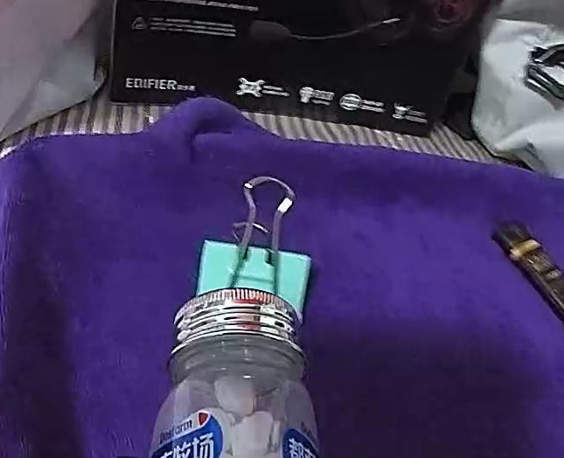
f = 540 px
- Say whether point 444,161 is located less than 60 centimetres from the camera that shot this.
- yes
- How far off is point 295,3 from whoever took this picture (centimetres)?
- 27.7 centimetres
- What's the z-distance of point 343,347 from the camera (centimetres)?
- 21.0 centimetres
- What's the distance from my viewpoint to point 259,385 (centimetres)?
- 10.0 centimetres
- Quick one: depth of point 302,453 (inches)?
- 3.7 inches
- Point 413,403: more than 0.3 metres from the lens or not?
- no
